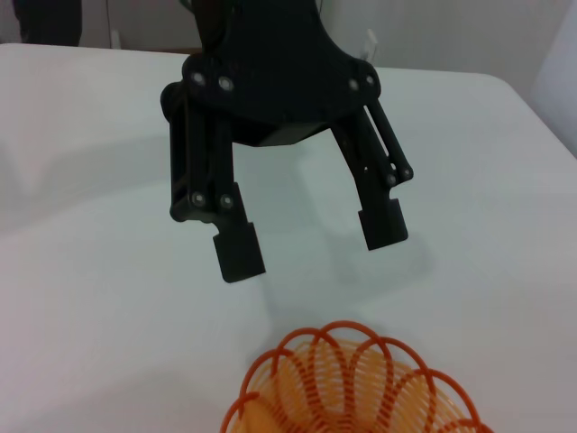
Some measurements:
(1) What's the range from the camera to the point at (437, 409)? Give it in centimeters.
Solution: 28.4cm
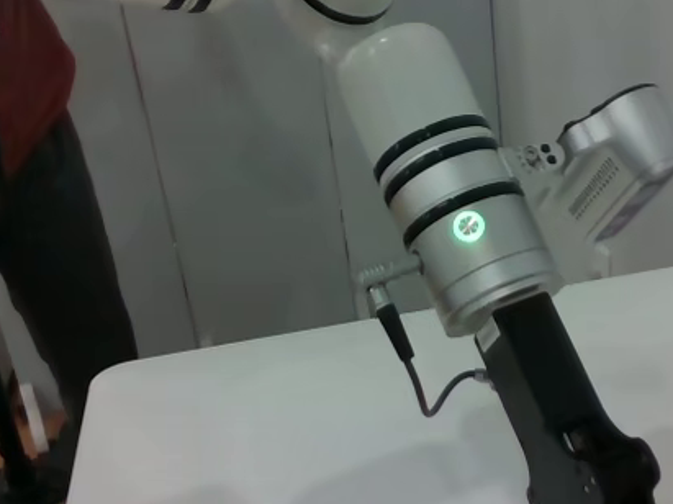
(2) What's the range from the camera to the point at (67, 275)? Give it in centimeters.
Solution: 134.5cm
